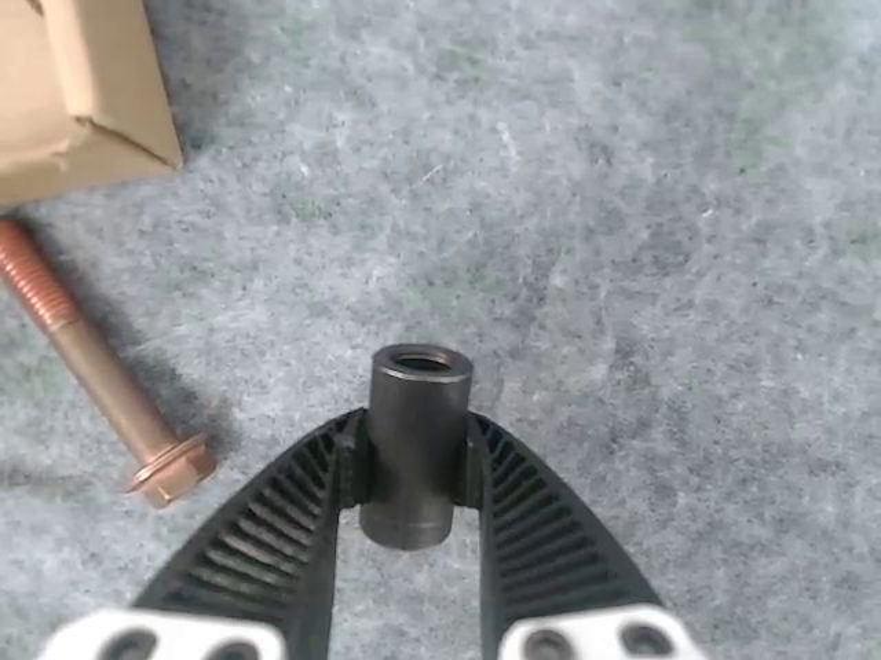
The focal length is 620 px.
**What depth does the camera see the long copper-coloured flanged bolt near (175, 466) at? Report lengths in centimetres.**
About 13.9 cm from the camera.

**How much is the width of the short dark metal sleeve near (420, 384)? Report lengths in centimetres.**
My estimate is 1.7 cm.

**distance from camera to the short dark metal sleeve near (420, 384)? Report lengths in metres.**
Roughly 0.115 m.

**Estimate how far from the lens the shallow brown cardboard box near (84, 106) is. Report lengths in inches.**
4.1 in from the camera.

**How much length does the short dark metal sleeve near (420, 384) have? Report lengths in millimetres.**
About 40 mm, I think.

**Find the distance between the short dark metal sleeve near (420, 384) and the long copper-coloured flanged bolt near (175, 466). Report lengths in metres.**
It's about 0.064 m.

